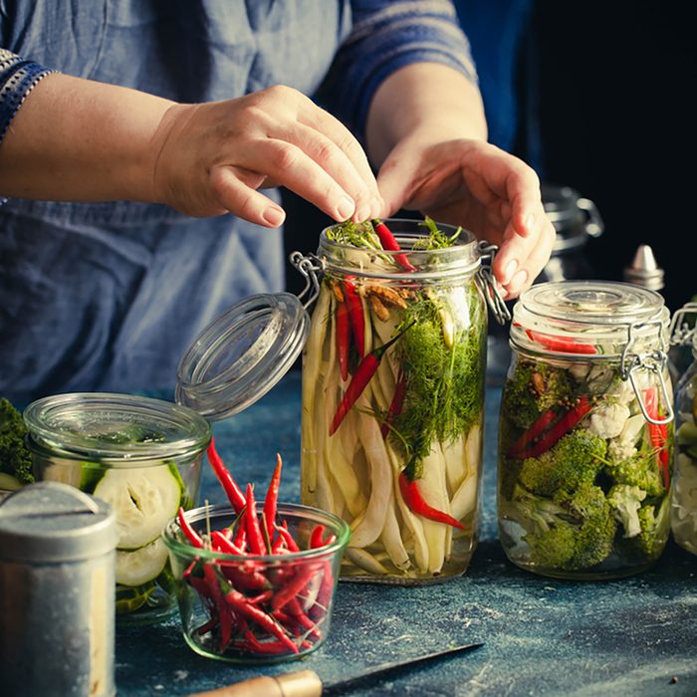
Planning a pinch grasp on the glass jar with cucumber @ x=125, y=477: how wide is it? 12.0 cm.
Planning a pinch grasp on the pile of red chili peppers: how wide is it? 7.3 cm.
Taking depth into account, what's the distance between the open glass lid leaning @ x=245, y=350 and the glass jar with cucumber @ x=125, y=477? 11.7 cm.
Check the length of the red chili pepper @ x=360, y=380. 7.5 cm.
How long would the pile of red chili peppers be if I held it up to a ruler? 11.1 cm.
